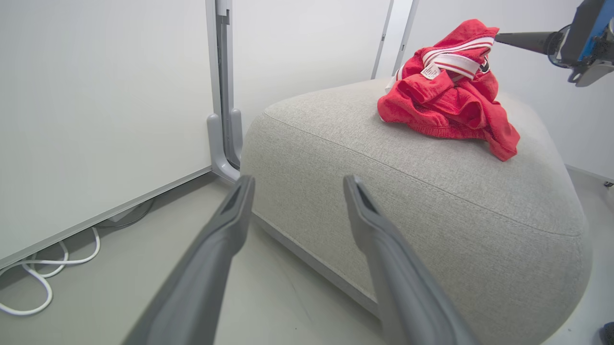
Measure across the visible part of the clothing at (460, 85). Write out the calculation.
Real size ≈ 18.8 cm
Edges: (443, 138), (482, 22)
Size in the image = √((482 − 443)² + (138 − 22)²) = 122 px
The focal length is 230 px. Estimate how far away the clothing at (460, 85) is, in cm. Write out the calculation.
Distance from the camera = focal length × real size / size in the image = 230 × 18.8 / 122 = 35.4 cm
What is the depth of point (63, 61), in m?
0.37
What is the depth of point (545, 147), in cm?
38.2
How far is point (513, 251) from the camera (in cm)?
24.0
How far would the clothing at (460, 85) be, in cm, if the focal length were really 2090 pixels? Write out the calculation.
Distance from the camera = focal length × real size / size in the image = 2090 × 18.8 / 122 = 322.1 cm
